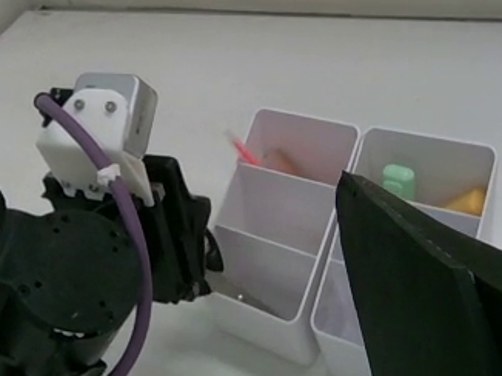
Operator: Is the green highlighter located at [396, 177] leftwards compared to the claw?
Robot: no
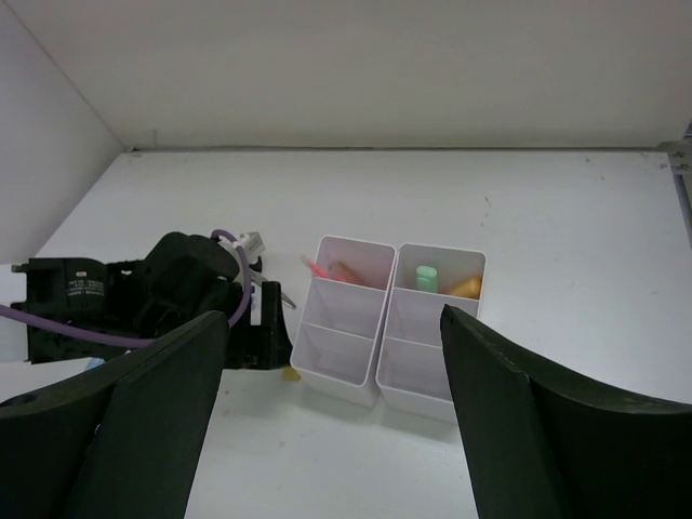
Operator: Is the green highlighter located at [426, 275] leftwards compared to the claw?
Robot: no
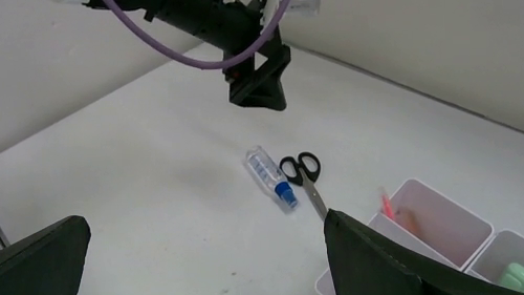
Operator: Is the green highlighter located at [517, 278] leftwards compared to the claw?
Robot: no
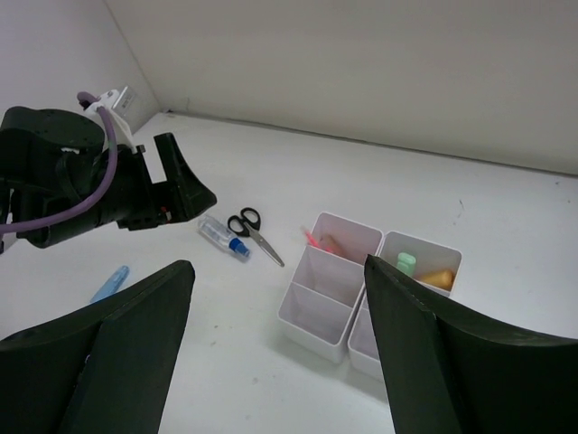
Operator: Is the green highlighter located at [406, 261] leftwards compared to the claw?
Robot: no
